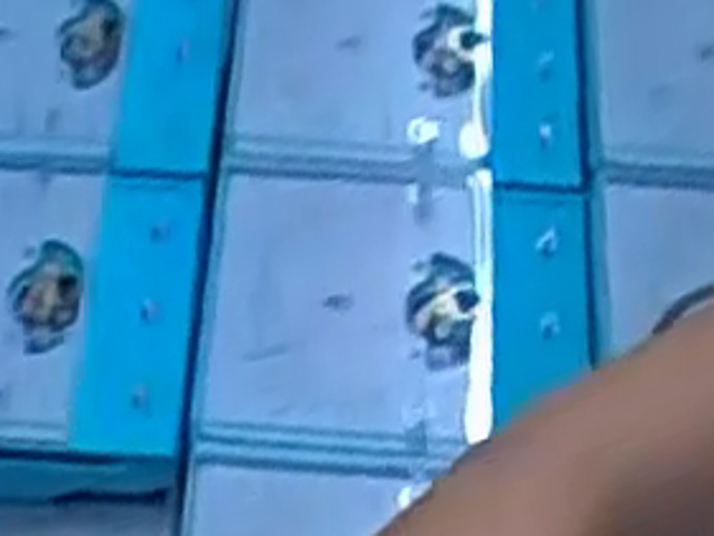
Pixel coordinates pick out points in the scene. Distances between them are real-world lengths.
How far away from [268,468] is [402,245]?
0.09 m

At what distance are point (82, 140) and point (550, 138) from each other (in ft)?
0.48

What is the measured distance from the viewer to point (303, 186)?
0.55 meters

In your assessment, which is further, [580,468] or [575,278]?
[575,278]

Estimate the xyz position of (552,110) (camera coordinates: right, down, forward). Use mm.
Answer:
(61, -50, 569)

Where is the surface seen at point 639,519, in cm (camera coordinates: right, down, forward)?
(5.5, 4.9, 36.2)

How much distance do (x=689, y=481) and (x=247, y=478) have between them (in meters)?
0.16

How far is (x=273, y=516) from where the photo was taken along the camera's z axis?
49.1 cm

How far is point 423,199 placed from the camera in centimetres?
55.7

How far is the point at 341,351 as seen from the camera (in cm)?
52.1

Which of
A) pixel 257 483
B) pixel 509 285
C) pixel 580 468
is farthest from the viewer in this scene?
pixel 509 285

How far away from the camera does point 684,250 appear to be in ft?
1.80

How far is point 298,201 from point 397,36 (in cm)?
7.6

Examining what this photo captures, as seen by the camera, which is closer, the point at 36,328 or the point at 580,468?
the point at 580,468

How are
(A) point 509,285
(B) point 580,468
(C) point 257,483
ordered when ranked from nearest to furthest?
1. (B) point 580,468
2. (C) point 257,483
3. (A) point 509,285

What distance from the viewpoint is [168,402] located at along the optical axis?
506 millimetres

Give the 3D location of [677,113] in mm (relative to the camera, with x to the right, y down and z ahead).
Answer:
(101, -49, 575)

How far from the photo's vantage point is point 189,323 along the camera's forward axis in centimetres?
52.6

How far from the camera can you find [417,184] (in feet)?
1.84

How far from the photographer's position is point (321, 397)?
512mm

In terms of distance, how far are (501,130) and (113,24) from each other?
0.13m

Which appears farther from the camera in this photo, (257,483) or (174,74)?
(174,74)

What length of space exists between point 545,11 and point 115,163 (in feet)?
0.50
